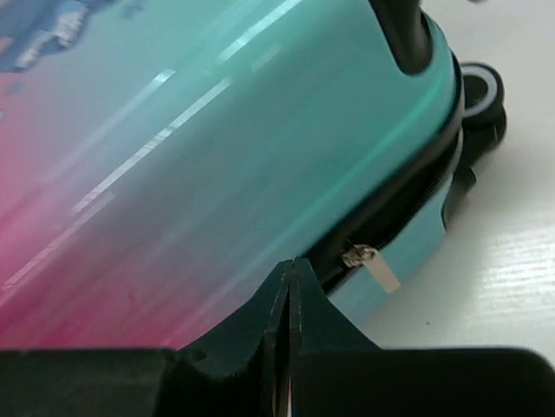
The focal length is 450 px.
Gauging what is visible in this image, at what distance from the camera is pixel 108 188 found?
0.163 meters

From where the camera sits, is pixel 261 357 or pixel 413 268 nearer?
pixel 261 357

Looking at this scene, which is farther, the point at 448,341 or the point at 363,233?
the point at 448,341

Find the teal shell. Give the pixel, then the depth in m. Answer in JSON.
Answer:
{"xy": [171, 107], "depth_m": 0.163}

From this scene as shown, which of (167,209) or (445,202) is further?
(445,202)

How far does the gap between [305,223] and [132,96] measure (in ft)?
0.286

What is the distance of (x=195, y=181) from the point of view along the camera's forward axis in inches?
6.68

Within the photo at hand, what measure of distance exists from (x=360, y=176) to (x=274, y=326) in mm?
123

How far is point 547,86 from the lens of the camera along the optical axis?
33.5cm

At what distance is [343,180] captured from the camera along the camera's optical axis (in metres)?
0.198

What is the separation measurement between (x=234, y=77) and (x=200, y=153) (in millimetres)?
30

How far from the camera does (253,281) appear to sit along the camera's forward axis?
0.201 meters

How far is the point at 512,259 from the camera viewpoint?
0.297 meters

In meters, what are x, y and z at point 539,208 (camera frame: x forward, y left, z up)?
(0.302, -0.185, 0.000)

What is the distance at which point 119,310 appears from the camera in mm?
181

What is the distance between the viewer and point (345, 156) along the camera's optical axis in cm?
19.3

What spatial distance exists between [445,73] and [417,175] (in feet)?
0.164

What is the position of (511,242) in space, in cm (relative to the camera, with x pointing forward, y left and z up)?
(30.2, -16.4, -2.4)
